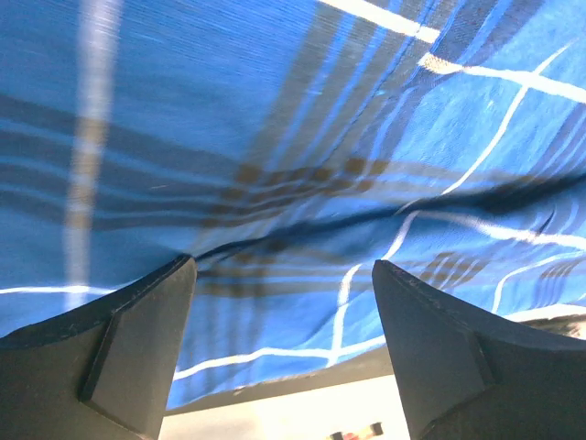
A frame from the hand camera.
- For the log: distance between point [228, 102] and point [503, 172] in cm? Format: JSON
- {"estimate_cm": 14}
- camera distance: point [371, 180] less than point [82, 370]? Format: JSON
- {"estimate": false}
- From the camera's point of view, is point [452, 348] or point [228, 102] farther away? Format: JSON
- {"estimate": "point [228, 102]"}
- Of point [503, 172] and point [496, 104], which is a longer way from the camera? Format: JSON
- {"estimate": "point [503, 172]"}
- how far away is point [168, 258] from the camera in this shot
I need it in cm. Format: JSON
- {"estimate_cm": 14}
